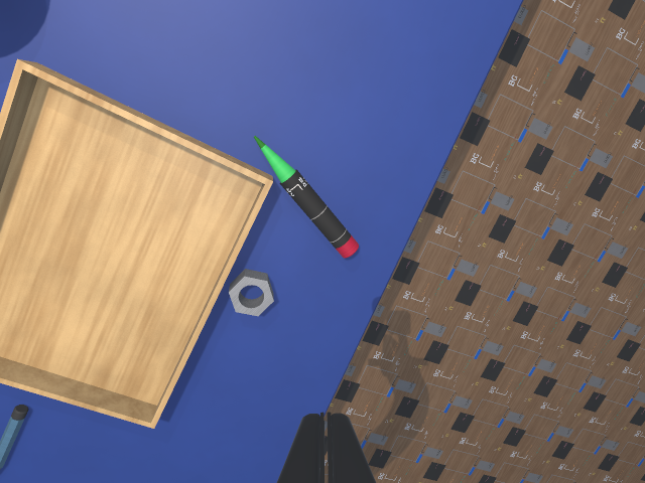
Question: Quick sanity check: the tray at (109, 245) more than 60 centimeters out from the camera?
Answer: no

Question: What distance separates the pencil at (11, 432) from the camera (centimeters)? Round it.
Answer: 36 centimeters

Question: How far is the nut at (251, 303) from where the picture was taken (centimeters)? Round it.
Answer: 36 centimeters

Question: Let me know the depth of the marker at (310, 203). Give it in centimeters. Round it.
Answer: 33 centimeters

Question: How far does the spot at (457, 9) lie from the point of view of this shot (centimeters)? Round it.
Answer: 31 centimeters

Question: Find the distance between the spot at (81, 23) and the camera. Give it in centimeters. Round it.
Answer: 29 centimeters

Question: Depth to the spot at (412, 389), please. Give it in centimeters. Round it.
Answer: 141 centimeters

